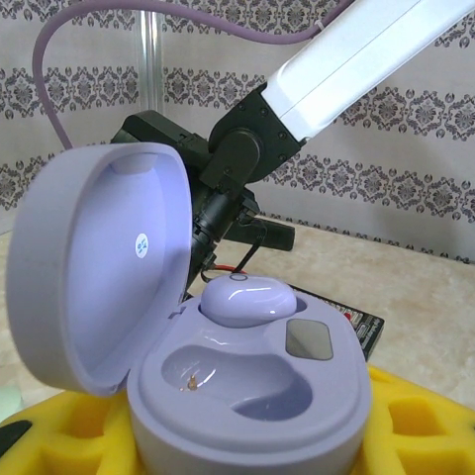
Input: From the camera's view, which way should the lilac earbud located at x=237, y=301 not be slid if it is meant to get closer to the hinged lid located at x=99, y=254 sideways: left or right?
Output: Right
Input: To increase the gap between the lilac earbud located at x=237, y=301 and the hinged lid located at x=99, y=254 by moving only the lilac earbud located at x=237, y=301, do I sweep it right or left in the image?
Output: Right
